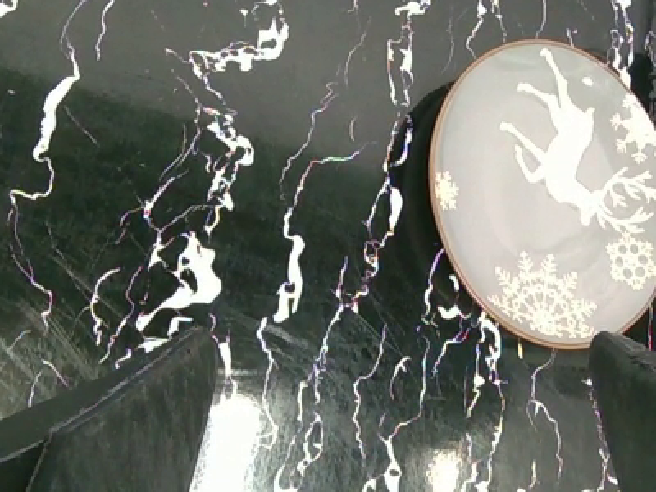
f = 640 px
How far should I advance the hand so its fingertips are level with the grey plate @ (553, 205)?
a) 11.2 cm
b) 24.2 cm

b

Should the end effector go left or right so it's aligned with the grey plate?
a) right
b) left

a

